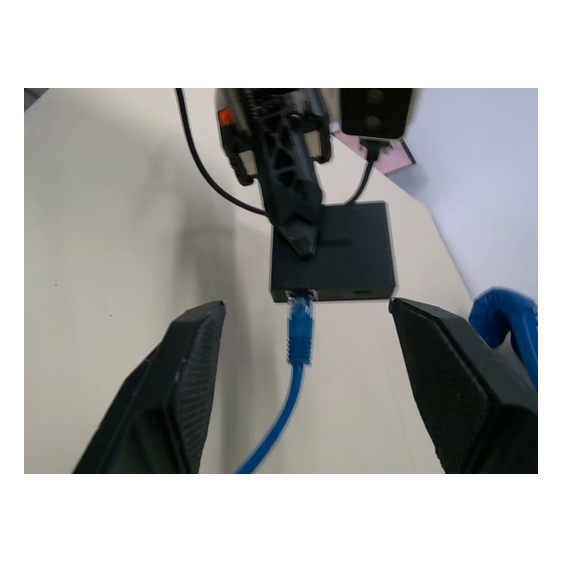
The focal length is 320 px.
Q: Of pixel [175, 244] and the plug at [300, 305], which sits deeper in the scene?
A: Pixel [175, 244]
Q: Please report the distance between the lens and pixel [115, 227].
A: 23.7 cm
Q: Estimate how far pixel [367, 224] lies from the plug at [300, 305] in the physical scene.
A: 4.9 cm
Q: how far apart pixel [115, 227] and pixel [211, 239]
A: 8.2 cm
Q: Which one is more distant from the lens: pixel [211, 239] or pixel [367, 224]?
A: Pixel [211, 239]
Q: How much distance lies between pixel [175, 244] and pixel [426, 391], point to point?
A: 22.8 cm
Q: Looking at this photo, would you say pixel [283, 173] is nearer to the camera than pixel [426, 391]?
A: No
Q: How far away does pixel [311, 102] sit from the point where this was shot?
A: 15.5 cm
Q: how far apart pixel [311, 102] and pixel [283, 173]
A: 4.5 cm
